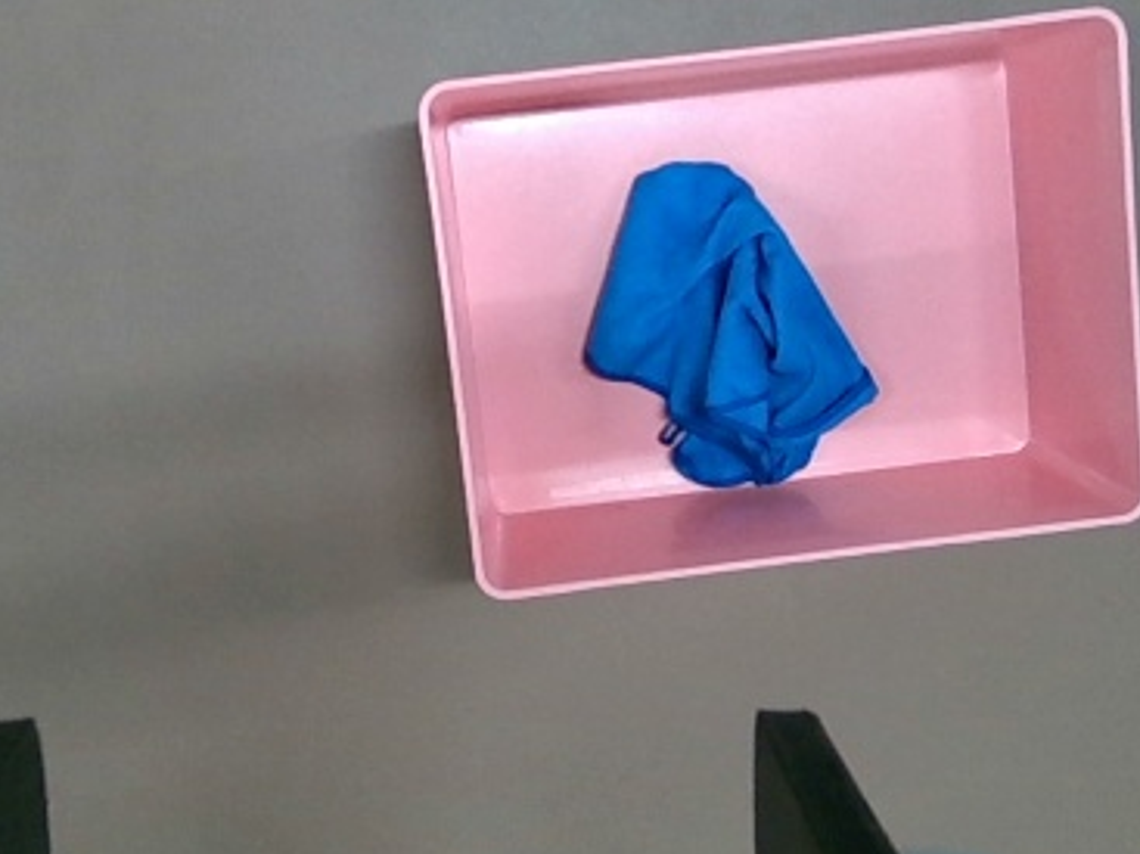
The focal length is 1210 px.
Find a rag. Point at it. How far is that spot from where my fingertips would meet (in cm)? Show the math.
Where the fingertips would meet: pixel (400, 737), depth ≈ 16.4 cm
Rag: pixel (725, 330), depth ≈ 59.9 cm
Ahead = object depth − fingertip depth = 59.9 − 16.4 = 43.5 cm
Right of the fingertips ≈ 13.3 cm
Down from the fingertips ≈ -4.4 cm
Distance = √(ahead² + right² + down²) = √(43.5² + 13.3² + (-4.4)²) = 45.7 cm
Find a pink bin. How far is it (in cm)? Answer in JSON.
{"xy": [1079, 299], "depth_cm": 59.2}
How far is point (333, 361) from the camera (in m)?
0.646
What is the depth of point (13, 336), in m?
0.642
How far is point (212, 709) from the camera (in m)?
0.669
